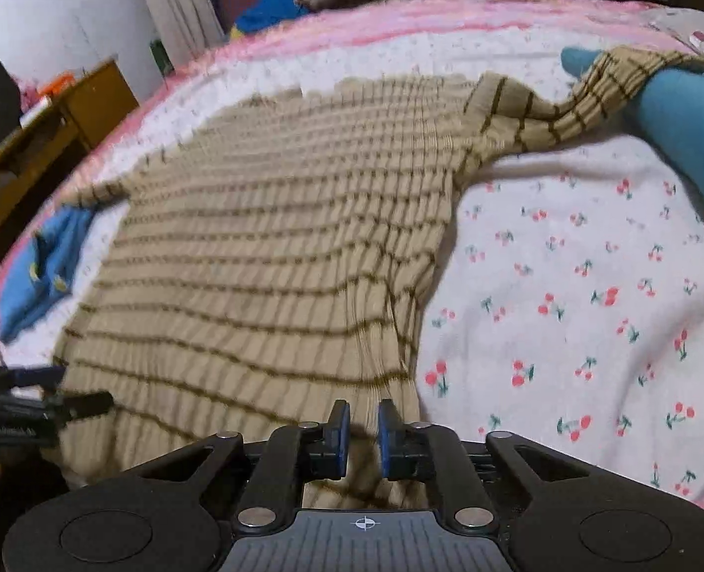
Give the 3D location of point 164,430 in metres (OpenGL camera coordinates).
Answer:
(-0.109, -0.080, -0.181)

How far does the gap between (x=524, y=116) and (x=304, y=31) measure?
2.819 feet

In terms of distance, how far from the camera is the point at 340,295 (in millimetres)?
207

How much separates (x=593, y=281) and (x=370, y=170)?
0.571 ft

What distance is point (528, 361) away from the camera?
16.6 cm

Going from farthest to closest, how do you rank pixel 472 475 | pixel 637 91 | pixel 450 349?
pixel 637 91
pixel 450 349
pixel 472 475

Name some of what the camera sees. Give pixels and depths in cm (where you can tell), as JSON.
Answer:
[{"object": "teal garment", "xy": [699, 140]}, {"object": "white cherry-print sheet", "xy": [589, 299], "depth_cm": 17.5}, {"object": "wooden desk", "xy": [43, 140]}]

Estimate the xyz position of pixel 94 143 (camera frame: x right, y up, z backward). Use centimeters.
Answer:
(-102.1, 59.2, -113.9)

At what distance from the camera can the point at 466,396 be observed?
161mm

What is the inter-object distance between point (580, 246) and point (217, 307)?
0.235 m

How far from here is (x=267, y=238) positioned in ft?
0.873

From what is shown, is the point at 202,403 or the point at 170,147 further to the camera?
the point at 170,147

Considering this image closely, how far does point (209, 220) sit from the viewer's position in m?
0.300

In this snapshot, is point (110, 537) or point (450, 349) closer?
point (110, 537)

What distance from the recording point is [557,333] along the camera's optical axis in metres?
0.170

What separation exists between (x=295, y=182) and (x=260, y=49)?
2.584 ft

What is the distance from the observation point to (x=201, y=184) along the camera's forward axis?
325 millimetres

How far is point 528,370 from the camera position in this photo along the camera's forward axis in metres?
0.163
